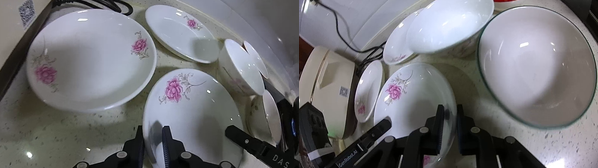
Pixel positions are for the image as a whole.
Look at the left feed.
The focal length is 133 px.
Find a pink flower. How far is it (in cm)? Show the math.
Position in the image: (173, 90)
Edges: (172, 101), (175, 76)
Size in the image = sqrt((175 - 172)**2 + (101 - 76)**2) = 25 px
Actual size ~ 2.8 cm
Depth = focal length * actual size / size in the image = 133 * 2.8 / 25 = 14.9 cm
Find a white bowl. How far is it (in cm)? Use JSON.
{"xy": [241, 68], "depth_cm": 21.5}
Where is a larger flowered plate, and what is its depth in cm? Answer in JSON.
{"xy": [91, 63], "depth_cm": 13.0}
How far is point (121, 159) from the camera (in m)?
0.073
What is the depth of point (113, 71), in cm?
13.5
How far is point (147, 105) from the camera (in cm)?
11.2
